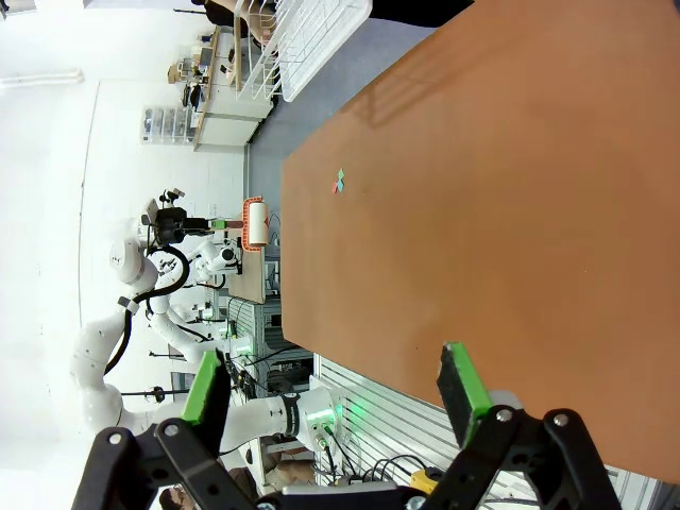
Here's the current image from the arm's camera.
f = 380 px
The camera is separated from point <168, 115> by 138 inches.
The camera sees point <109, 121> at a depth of 126 inches.
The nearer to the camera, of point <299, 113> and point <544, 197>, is point <544, 197>.
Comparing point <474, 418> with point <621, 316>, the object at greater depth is point <621, 316>.
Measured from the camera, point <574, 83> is 14 inches away.
